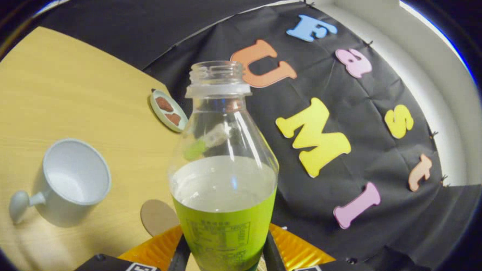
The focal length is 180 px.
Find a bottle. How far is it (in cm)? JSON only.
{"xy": [223, 165], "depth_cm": 8.3}
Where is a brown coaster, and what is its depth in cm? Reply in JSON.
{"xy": [158, 215], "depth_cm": 30.9}
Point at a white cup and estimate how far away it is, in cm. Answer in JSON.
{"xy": [83, 178], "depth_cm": 13.5}
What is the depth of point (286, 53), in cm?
74.5
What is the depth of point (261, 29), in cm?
75.3
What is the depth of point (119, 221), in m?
0.22
